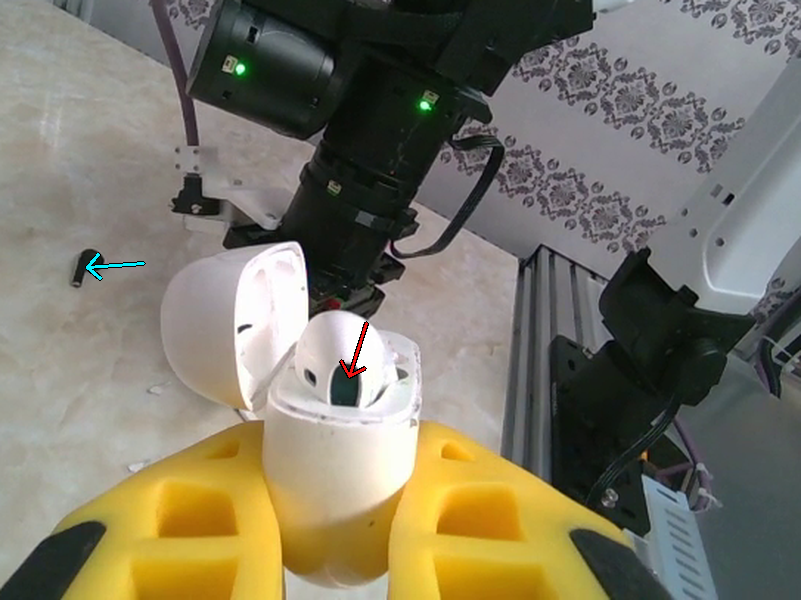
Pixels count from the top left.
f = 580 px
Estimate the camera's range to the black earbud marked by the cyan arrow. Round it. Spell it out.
thirty-nine centimetres
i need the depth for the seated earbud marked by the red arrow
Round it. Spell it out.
seven centimetres
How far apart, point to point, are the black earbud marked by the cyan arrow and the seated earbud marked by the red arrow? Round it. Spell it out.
thirty-five centimetres
